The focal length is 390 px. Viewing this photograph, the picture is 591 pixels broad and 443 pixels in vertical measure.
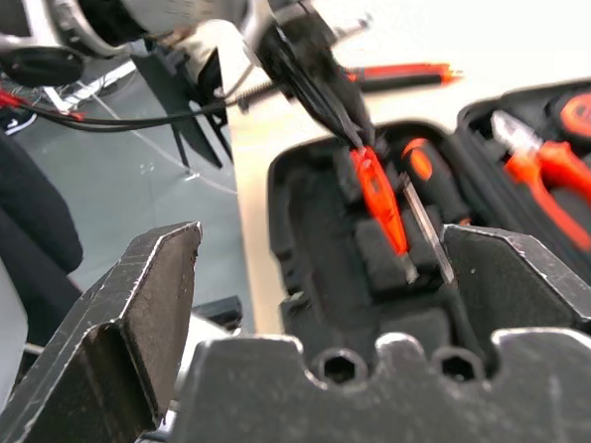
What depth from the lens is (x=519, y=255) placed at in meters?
0.07

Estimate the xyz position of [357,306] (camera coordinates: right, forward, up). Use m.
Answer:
(0.037, 0.234, -0.050)

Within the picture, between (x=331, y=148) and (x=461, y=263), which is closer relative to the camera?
(x=461, y=263)

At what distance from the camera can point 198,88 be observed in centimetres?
103.8

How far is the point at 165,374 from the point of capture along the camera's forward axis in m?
0.07

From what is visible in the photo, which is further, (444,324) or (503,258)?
(444,324)

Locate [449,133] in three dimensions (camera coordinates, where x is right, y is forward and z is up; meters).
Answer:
(0.115, 0.293, 0.066)

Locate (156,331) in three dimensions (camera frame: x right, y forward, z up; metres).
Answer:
(-0.025, 0.070, -0.019)

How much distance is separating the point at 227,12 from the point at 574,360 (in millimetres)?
285

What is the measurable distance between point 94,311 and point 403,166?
262 millimetres

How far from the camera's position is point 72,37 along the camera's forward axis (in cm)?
27.4

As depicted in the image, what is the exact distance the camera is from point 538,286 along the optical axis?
0.07 metres

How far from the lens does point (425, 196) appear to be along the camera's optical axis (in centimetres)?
26.8

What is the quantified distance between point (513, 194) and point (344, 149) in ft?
0.40

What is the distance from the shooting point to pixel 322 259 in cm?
26.4

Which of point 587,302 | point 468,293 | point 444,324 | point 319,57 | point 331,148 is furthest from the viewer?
point 331,148

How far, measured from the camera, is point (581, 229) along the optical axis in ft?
0.74

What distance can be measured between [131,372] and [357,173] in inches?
9.60

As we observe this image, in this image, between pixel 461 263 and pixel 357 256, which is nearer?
pixel 461 263

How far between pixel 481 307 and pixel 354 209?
0.20 m

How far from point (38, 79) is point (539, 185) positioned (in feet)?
1.16

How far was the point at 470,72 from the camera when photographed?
390 millimetres

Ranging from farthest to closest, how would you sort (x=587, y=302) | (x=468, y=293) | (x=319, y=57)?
(x=319, y=57)
(x=468, y=293)
(x=587, y=302)
